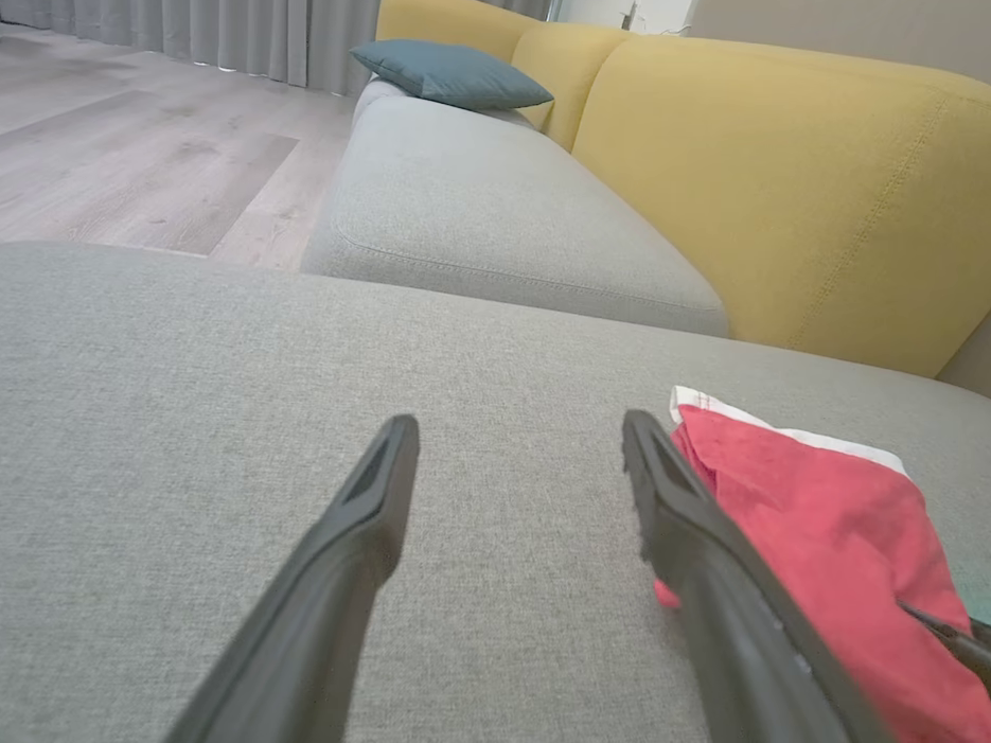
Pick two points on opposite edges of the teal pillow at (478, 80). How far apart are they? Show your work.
True size ~ 67.0 cm
Opposite edges: (352, 49), (552, 99)
Size in pixels = sqrt((552 - 352)**2 + (99 - 49)**2) = 206 px
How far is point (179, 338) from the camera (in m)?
0.28
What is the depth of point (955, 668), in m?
0.17
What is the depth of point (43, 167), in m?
1.29
